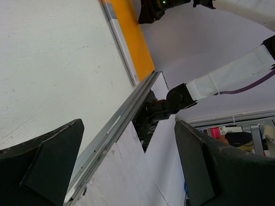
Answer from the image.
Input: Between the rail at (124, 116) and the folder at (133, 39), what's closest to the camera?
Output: Closer: the rail
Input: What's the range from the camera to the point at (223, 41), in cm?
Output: Close to 63.0 cm.
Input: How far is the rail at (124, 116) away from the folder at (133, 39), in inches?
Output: Around 10.8 in.
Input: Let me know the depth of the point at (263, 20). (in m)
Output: Approximately 0.396 m.
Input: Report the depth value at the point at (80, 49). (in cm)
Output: The depth is 33.0 cm.
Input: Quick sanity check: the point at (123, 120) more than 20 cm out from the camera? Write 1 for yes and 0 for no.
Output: 1
